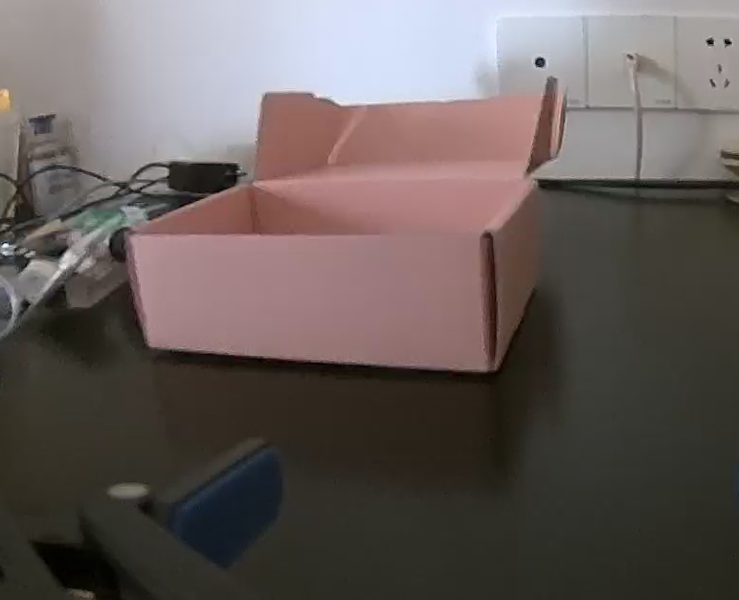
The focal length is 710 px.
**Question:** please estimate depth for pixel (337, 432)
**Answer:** 9.8 in

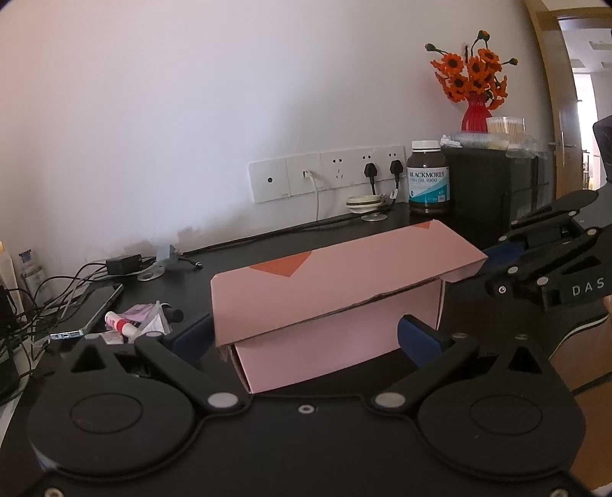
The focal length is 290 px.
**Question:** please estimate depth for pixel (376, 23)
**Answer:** 23.4 in

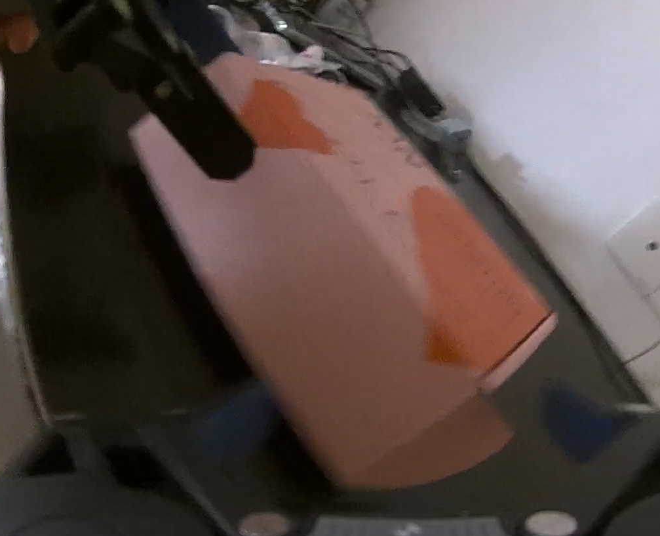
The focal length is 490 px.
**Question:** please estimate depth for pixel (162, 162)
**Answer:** 7.3 in

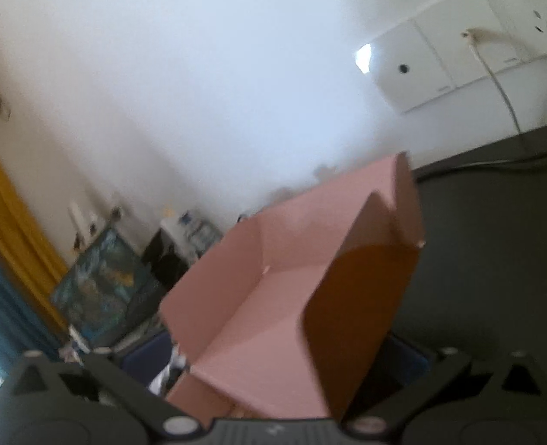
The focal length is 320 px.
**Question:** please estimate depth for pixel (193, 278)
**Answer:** 9.3 in

